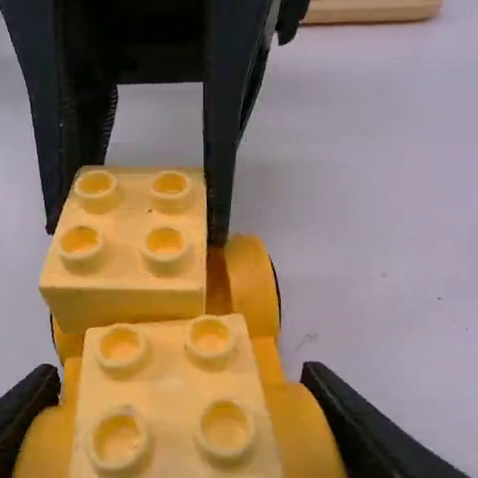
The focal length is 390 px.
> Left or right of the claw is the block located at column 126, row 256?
left
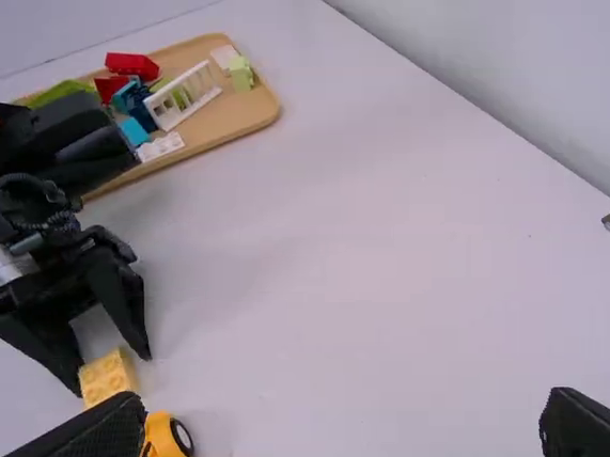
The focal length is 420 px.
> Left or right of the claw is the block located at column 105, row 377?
left
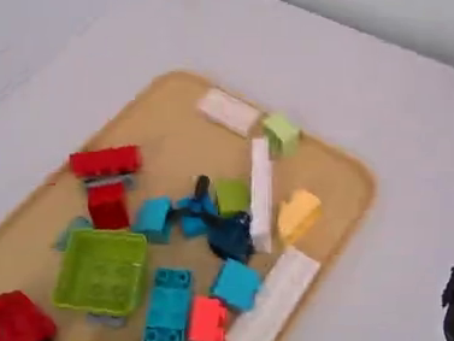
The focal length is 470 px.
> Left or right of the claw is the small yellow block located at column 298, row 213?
right
